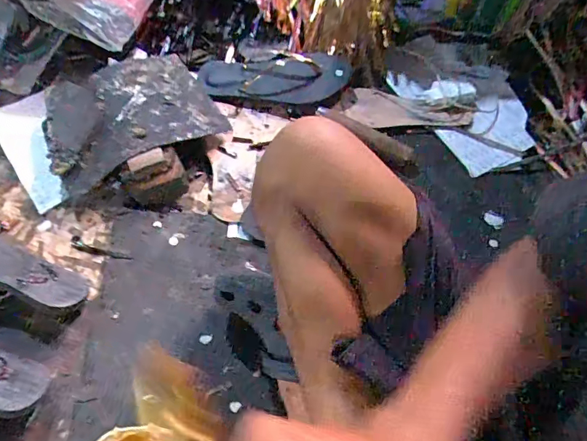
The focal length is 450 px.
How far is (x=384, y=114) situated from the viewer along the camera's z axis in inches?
29.07

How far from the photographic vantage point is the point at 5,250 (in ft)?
1.85

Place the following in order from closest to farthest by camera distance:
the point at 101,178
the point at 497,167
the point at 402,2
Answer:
1. the point at 101,178
2. the point at 497,167
3. the point at 402,2

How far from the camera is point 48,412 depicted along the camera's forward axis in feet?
1.60

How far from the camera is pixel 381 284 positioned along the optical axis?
438mm

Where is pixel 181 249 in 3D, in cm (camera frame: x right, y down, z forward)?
(-15.4, 4.0, 60.4)

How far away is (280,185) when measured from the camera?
0.46 meters

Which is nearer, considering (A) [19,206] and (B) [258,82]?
(A) [19,206]

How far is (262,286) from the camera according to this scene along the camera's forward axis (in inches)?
19.39

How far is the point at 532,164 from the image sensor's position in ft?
2.37

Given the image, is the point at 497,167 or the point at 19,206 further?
the point at 497,167

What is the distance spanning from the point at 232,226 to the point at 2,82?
0.52 metres

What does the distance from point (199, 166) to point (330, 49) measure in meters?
0.30

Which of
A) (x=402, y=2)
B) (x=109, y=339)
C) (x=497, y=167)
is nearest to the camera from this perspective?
(x=109, y=339)

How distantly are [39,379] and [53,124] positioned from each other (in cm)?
35.8

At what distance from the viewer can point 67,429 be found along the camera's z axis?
49.6 cm

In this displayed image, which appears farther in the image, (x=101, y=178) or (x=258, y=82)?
(x=258, y=82)

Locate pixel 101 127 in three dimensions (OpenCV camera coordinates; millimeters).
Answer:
(-278, -135, 625)

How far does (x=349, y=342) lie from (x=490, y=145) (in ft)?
1.54

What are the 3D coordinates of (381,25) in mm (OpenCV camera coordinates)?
(149, -334, 775)

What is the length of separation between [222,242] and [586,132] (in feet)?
1.94

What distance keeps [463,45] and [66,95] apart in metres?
0.67

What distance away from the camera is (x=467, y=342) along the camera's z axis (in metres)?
0.37
